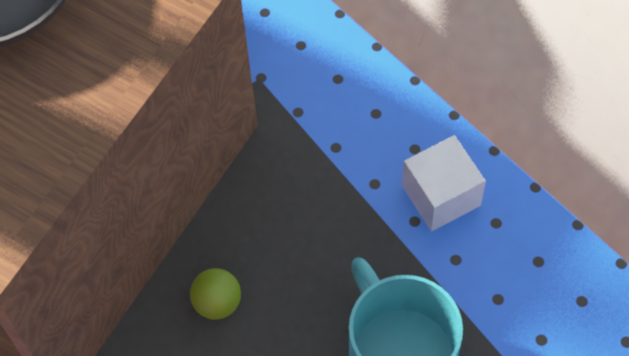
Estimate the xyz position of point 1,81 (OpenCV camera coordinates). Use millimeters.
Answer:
(-230, -70, 1021)

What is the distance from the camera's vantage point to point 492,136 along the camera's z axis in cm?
169.3

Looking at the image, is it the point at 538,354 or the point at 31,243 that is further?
the point at 538,354

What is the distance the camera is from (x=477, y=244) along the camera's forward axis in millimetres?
1215

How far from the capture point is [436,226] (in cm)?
121.7

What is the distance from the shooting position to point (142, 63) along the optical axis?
102.5 cm

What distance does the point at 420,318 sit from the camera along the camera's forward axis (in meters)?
1.18

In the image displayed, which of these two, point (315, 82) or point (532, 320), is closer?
point (532, 320)

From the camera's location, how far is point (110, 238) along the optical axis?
108.0 cm

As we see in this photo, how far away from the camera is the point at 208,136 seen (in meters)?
1.17

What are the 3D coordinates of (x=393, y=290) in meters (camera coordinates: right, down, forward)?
(0.065, 0.092, 1.141)

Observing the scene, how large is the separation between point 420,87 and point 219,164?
20.4cm

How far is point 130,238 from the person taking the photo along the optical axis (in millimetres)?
1118

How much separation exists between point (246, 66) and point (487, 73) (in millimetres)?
495

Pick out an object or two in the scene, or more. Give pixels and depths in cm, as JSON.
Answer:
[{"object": "ball", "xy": [215, 294], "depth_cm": 115.6}, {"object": "mug", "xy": [402, 317], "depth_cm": 118.2}]

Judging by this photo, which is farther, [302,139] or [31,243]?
[302,139]

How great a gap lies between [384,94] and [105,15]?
32.8 centimetres

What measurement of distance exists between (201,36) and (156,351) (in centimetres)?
29.0
